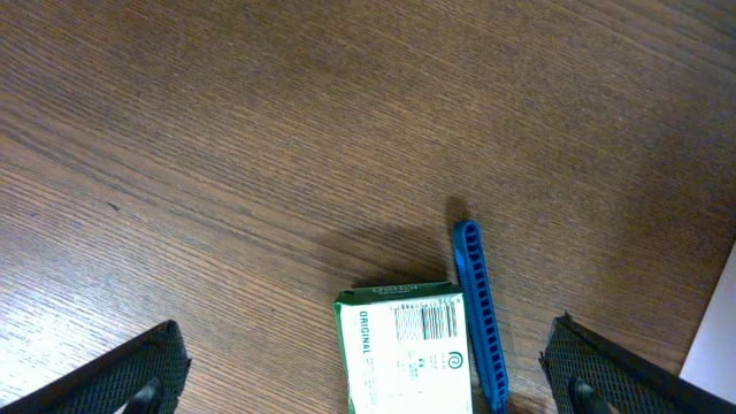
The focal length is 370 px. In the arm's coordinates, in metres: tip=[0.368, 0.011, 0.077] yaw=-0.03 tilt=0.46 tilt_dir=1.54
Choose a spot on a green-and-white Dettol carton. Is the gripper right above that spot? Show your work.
Green-and-white Dettol carton: at (403, 334)
Going straight down, the gripper lands at: (367, 276)
Offset right in the image ≈ 0.016 m
Offset up in the image ≈ -0.019 m
Image right, in the arm's axes = (cos(yaw), sin(yaw)) = (cos(-0.03), sin(-0.03)) = (1.000, -0.030)
Image up, in the arm's axes = (-sin(yaw), cos(yaw)) = (0.030, 1.000)
Move = offset right × image right + offset up × image up = 0.016 × (1.000, -0.030) + (-0.019) × (0.030, 1.000) = (0.015, -0.019) m
Target = tip + move = (0.368, 0.011) + (0.015, -0.019) = (0.383, -0.008) m
Length of the move = √(0.015² + (-0.019)²) = 0.024 m
Lined up (within 0.02 m)? 0.024 ≥ 0.02, so no
